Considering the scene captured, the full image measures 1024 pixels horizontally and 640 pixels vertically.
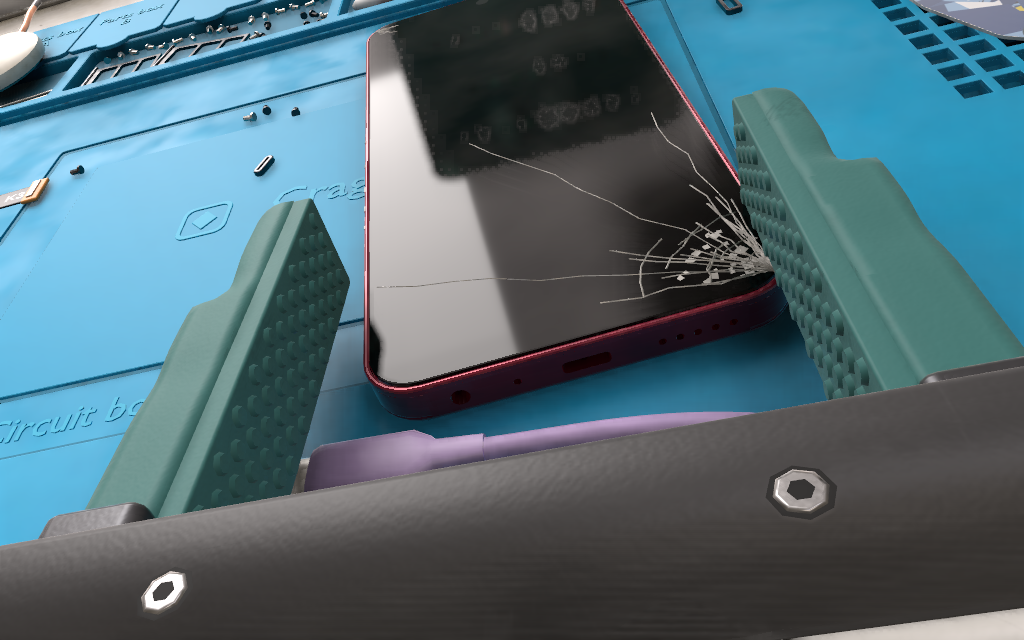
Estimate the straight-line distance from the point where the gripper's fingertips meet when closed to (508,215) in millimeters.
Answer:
14

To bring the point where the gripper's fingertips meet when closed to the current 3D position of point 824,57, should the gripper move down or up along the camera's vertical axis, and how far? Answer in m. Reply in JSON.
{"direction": "up", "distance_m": 0.040}

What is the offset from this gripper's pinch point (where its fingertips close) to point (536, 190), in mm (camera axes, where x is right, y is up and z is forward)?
(2, 4, 18)

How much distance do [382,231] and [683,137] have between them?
66mm

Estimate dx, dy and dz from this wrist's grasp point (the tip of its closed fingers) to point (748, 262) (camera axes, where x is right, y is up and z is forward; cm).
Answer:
(3.7, -1.3, -1.4)

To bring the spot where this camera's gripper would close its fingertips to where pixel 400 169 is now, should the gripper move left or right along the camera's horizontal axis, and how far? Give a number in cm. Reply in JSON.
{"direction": "left", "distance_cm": 2.8}

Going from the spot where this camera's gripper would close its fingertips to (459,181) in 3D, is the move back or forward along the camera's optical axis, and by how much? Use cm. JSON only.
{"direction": "forward", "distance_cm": 2.8}

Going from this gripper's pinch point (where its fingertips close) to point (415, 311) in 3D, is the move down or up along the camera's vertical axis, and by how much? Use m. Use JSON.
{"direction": "down", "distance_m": 0.021}

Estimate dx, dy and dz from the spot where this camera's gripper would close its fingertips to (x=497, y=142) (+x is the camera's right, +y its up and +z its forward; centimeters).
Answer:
(-0.6, 1.8, 3.6)

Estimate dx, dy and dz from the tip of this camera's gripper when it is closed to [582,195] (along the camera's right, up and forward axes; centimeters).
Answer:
(1.1, 0.2, 1.3)

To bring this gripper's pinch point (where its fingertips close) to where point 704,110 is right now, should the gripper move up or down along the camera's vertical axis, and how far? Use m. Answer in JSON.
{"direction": "up", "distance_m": 0.026}

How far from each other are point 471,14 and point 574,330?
147 mm

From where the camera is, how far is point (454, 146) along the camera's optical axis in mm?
191

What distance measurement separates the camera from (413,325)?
14.7cm

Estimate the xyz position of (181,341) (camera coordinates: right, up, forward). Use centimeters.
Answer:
(-4.9, -0.3, 12.1)

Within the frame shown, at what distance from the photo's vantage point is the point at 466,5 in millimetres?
253

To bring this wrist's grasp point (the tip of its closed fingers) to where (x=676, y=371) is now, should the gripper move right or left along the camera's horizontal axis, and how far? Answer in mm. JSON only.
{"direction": "right", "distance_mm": 25}

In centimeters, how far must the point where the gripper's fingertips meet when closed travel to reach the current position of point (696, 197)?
3.2

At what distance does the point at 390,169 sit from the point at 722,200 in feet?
0.258

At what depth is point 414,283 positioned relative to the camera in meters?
0.156
